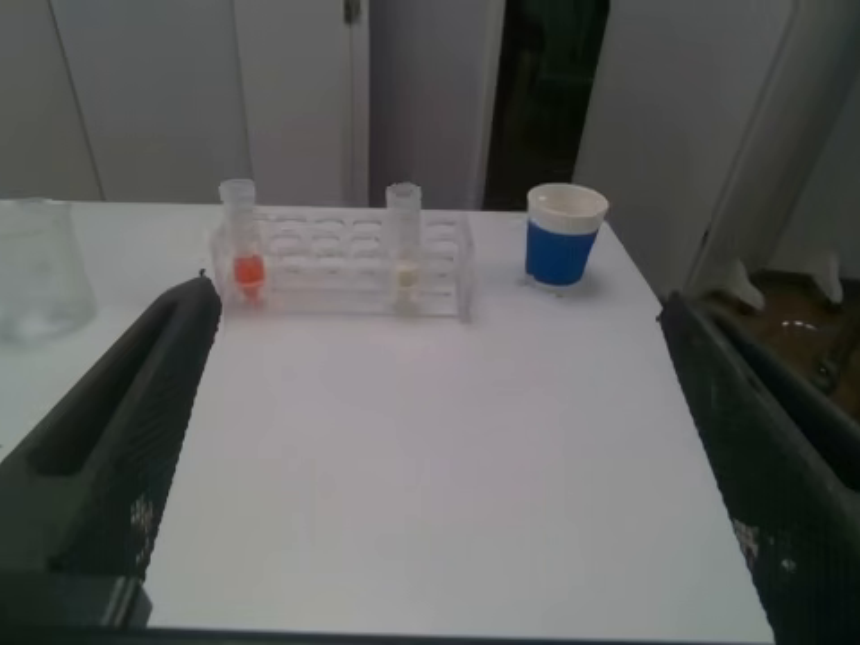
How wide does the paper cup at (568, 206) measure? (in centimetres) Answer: 6.4 cm
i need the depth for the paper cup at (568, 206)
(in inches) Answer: 23.0 in
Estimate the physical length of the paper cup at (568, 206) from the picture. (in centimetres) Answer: 10.3 cm
